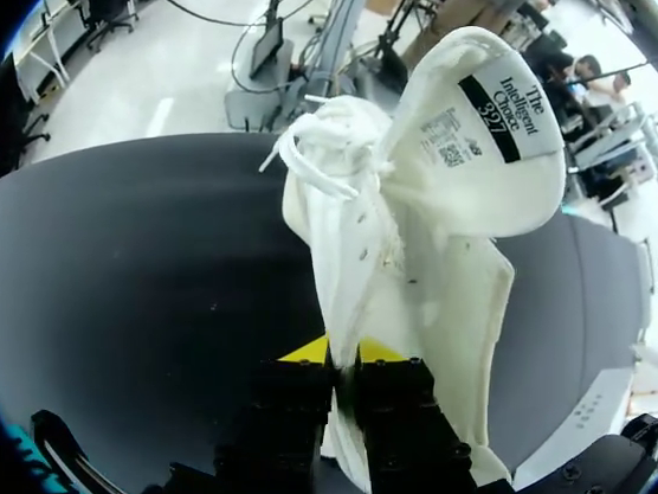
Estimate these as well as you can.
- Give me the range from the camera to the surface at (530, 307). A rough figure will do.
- It's 23 cm away.
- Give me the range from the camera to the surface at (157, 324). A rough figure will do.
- It's 15 cm away.
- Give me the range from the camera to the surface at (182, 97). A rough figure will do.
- It's 105 cm away.
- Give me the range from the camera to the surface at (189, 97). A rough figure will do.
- It's 106 cm away.
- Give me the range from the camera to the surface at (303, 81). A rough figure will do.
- It's 80 cm away.
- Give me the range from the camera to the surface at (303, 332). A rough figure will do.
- It's 17 cm away.
